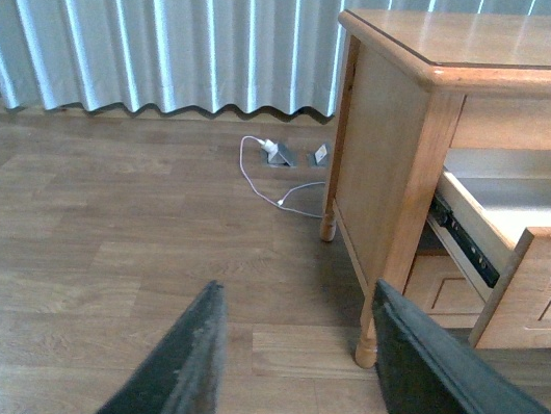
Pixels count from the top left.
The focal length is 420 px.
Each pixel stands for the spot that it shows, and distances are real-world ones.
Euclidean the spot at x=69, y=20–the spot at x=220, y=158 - 2.4 ft.
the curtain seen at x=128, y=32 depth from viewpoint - 4.7 ft.
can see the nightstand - True.
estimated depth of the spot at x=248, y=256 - 3.1 ft.
